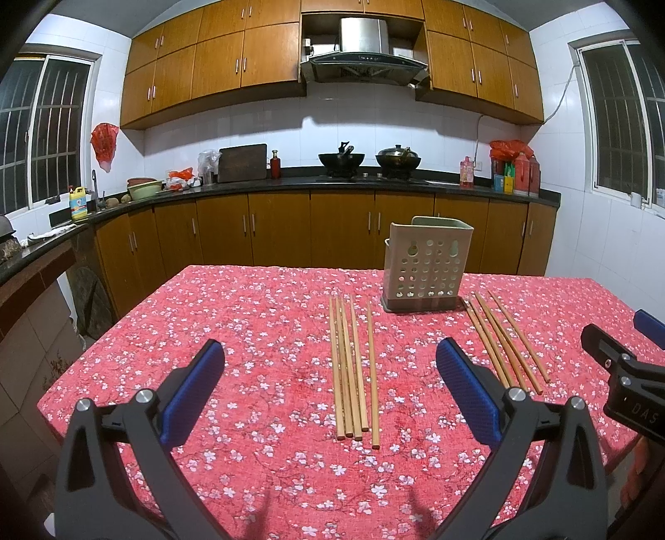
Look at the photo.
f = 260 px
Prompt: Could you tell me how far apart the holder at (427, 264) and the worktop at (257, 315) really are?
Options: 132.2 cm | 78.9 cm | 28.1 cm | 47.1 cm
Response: 28.1 cm

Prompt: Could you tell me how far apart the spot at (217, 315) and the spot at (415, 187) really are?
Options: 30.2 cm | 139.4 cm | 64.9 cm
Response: 139.4 cm

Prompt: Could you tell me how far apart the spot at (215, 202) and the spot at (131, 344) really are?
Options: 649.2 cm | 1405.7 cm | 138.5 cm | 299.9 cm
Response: 138.5 cm

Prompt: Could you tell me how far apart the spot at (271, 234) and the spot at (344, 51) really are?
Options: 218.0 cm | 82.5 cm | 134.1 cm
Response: 134.1 cm

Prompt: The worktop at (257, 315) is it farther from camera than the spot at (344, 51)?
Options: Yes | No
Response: No

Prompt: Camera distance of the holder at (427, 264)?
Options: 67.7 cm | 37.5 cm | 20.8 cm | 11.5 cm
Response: 37.5 cm

